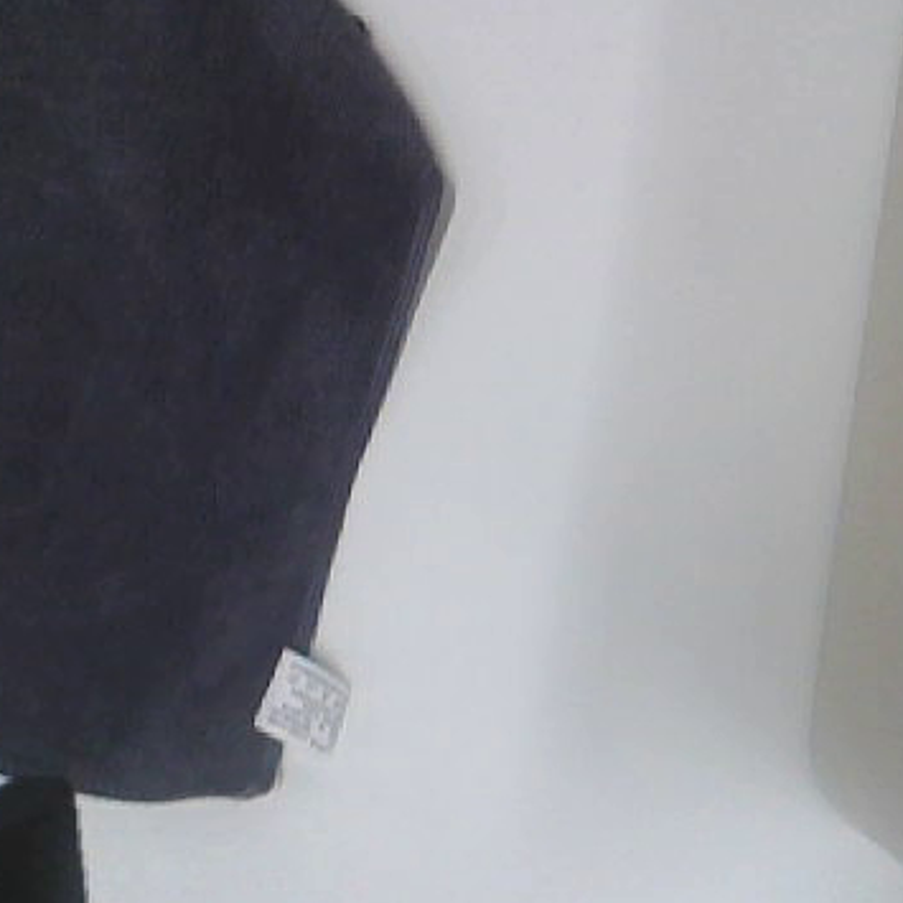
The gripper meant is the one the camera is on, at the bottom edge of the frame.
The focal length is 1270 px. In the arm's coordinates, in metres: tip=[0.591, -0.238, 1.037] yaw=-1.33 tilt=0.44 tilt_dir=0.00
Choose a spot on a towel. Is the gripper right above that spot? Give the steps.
Towel: at (26, 357)
Spot straight below the gripper: (412, 696)
Gap right in the image ≈ -0.114 m
Gap up in the image ≈ 0.098 m
Image right, in the arm's axes = (cos(yaw), sin(yaw)) = (cos(-1.33), sin(-1.33)) = (0.238, -0.971)
Image up, in the arm's axes = (-sin(yaw), cos(yaw)) = (0.971, 0.238)
Move = gap right × image right + gap up × image up = -0.114 × (0.238, -0.971) + 0.098 × (0.971, 0.238) = (0.068, 0.134) m
Goal = tip + move = (0.591, -0.238) + (0.068, 0.134) = (0.659, -0.104) m
Length of the move = √(0.068² + 0.134²) = 0.150 m
Lined up (within 0.02 m)? 0.150 ≥ 0.02, so no
